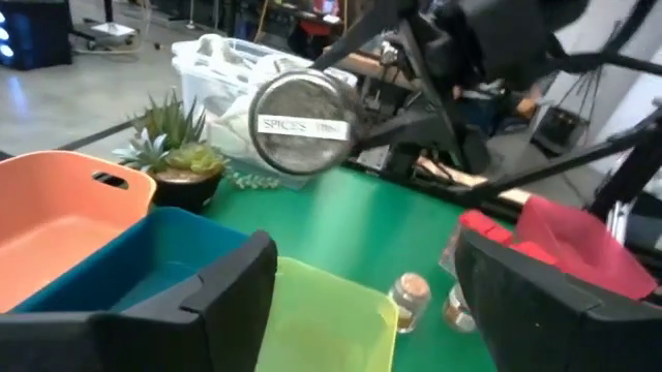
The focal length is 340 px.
* **which closer to hand, the blue bin near 176,242 or the orange bin near 65,212:** The blue bin.
